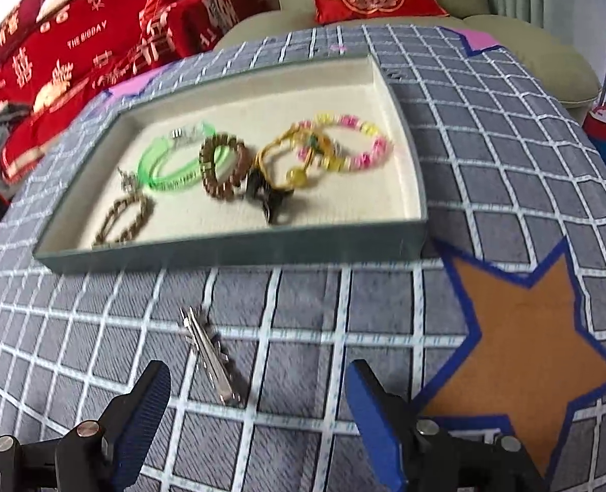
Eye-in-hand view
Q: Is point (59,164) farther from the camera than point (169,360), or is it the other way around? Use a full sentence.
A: Measured from the camera, the farther of point (59,164) and point (169,360) is point (59,164).
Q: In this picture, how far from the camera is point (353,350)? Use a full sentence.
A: In this image, the depth of point (353,350) is roughly 14.4 cm.
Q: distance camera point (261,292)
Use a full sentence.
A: In camera coordinates, point (261,292) has a depth of 17.1 cm.
